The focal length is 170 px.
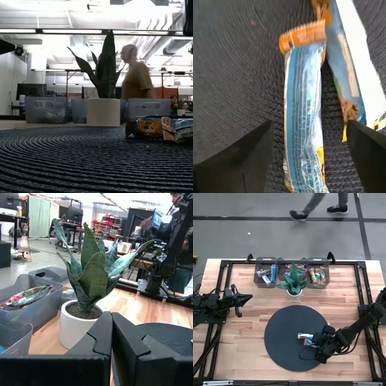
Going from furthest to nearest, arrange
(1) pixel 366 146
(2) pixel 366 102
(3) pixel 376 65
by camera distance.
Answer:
1. (3) pixel 376 65
2. (2) pixel 366 102
3. (1) pixel 366 146

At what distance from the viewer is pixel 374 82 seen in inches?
4.71

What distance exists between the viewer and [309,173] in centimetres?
12.0

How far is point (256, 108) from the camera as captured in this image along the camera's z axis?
0.149m

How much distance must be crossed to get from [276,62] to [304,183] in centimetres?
9.7

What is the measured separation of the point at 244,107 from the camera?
15.0cm

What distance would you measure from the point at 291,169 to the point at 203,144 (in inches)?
3.29

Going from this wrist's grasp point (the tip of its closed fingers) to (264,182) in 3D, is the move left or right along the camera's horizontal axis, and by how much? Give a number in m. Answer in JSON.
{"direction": "left", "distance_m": 0.025}

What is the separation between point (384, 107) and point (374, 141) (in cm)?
6.2

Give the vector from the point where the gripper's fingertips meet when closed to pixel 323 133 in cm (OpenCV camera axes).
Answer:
(1.5, 1.1, 3.2)

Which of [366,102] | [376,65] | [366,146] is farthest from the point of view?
[376,65]

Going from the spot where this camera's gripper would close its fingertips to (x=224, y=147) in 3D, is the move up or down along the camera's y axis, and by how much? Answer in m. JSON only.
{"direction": "down", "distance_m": 0.026}

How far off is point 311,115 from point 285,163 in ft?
0.132

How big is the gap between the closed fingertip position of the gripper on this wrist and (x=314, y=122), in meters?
0.012

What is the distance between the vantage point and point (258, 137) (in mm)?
79

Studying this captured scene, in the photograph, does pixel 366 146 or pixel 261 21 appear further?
pixel 261 21

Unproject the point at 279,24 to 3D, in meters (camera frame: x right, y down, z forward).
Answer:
(-0.009, -0.062, 0.150)

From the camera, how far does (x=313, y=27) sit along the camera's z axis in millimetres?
119

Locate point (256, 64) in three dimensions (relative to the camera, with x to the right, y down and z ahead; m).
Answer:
(-0.028, -0.028, 0.151)

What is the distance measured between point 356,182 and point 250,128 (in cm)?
9.6

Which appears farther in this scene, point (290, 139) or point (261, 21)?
point (261, 21)

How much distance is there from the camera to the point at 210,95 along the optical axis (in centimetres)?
15.3

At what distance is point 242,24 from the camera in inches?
6.01

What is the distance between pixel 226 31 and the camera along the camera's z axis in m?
0.153

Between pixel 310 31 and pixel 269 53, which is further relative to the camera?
pixel 269 53

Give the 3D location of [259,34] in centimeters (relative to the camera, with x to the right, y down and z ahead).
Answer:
(-2.6, -5.4, 15.1)

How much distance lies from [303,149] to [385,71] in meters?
0.091
